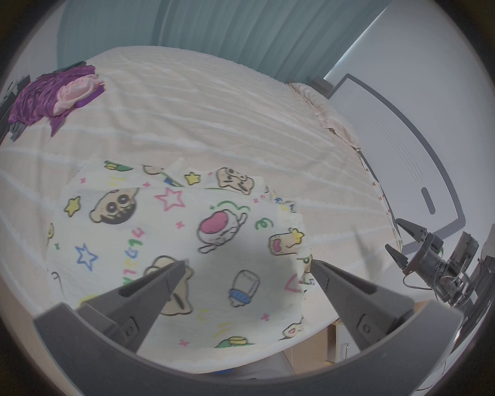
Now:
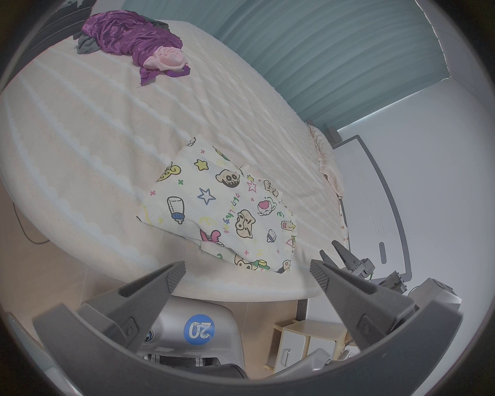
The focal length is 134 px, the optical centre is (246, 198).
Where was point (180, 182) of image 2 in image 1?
[57, 246]
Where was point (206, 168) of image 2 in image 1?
[78, 207]
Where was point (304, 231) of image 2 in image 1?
[328, 218]
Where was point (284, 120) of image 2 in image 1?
[253, 85]
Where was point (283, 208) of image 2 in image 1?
[272, 205]
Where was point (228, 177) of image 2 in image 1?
[111, 206]
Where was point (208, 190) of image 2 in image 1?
[84, 246]
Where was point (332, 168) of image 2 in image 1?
[336, 117]
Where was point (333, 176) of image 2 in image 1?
[341, 127]
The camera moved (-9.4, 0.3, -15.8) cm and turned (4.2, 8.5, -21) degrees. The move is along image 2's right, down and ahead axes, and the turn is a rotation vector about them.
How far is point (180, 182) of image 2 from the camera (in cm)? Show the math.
Same point in image 1: (57, 246)
Lens distortion: too large to triangulate
Depth ≈ 17.3 cm
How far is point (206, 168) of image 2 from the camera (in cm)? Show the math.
Same point in image 1: (78, 207)
Lens distortion: too large to triangulate
Depth ≈ 20.6 cm
